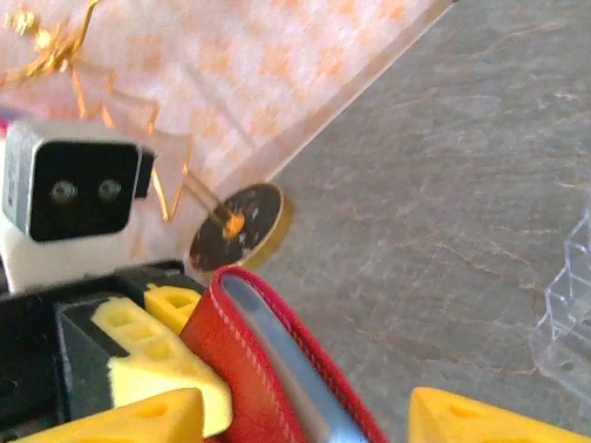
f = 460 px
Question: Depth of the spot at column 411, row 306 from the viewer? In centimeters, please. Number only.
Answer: 39.0

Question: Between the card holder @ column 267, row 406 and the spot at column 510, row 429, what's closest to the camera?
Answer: spot at column 510, row 429

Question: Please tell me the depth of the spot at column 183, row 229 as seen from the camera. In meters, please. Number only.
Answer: 0.732

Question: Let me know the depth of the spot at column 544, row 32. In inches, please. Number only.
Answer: 20.9

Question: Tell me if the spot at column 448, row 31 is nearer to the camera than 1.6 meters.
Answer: Yes

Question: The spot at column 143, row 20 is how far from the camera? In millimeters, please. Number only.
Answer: 601

